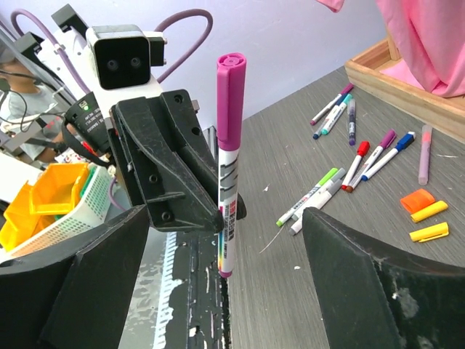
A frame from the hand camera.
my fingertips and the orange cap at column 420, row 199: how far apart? About 33.7 cm straight-line.
